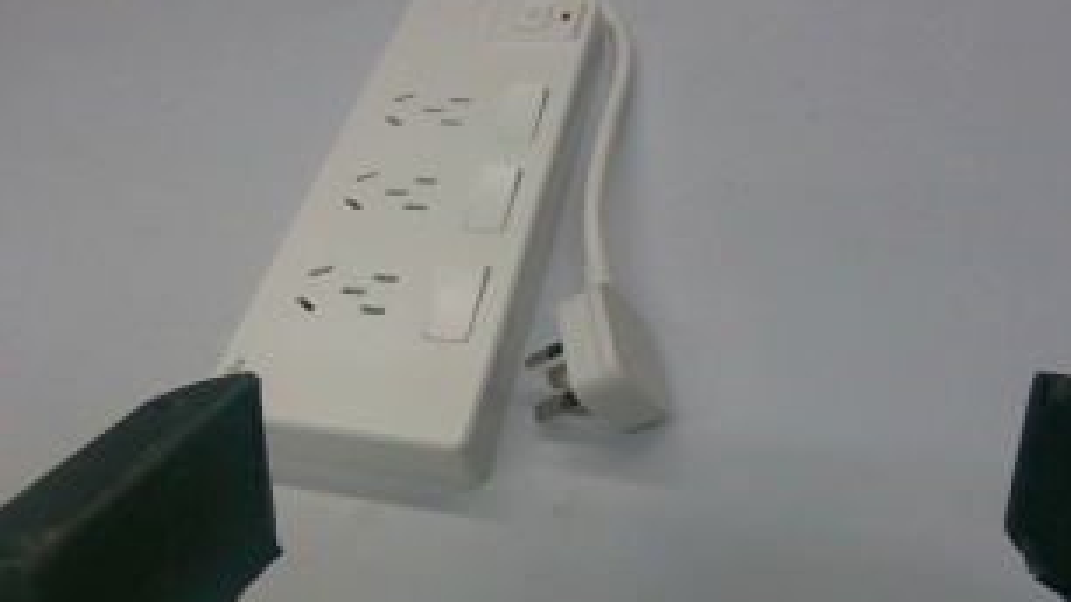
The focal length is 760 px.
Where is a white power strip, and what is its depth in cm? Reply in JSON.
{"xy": [404, 229], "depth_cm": 25.5}
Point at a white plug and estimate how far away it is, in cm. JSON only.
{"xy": [607, 379], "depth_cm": 20.4}
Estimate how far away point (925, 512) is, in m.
0.209
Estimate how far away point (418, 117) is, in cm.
28.7
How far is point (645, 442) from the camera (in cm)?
22.9
